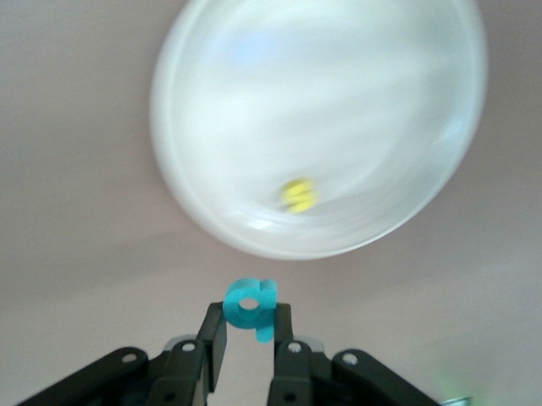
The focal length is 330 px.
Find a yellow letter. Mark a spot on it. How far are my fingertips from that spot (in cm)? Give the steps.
Where the fingertips would meet: at (251, 323), depth ≈ 16.4 cm
Yellow letter: at (298, 194), depth ≈ 24.1 cm
Forward = object depth - fingertip depth = 24.1 - 16.4 = 7.7 cm
Right of the fingertips ≈ 2.9 cm
Down from the fingertips ≈ -6.7 cm
Total distance = sqrt(forward^2 + right^2 + down^2) = sqrt(7.7^2 + 2.9^2 + (-6.7)^2) = 10.6 cm
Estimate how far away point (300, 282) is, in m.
0.30
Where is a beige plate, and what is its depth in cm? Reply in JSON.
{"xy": [398, 102], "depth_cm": 22.1}
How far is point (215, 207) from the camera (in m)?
0.23
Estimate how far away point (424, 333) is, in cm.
36.3
